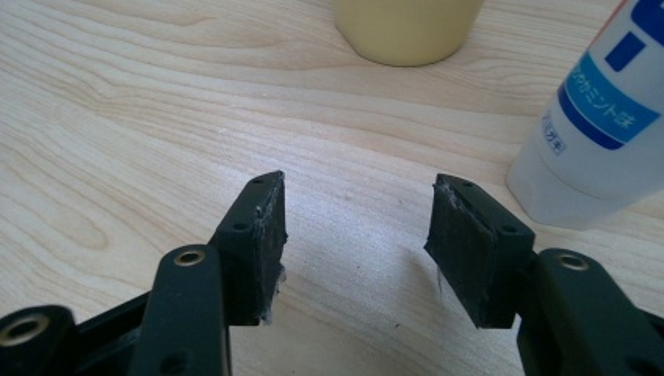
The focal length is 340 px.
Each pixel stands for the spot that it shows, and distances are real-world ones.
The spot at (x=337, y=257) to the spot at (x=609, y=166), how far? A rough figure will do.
8 centimetres
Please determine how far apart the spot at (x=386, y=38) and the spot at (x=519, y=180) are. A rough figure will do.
9 centimetres
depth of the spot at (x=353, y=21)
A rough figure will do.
16 centimetres
